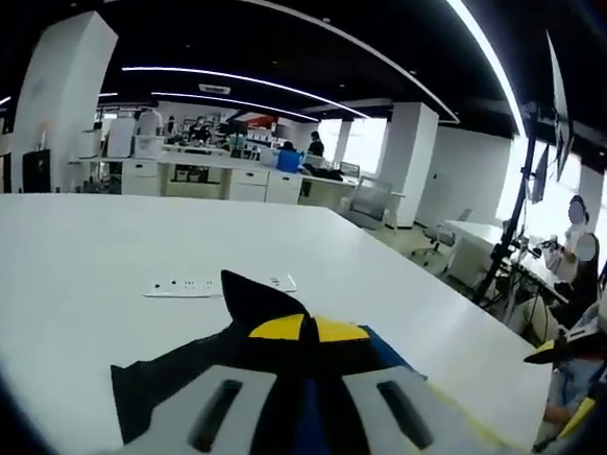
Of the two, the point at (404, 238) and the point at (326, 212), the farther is the point at (404, 238).
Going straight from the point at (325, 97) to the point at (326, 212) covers 5.0 m.
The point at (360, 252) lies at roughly 0.7 m from the camera.
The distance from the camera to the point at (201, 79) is 4.3 m.
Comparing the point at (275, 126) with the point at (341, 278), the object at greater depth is the point at (275, 126).
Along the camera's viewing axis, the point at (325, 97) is 4.9 m out.
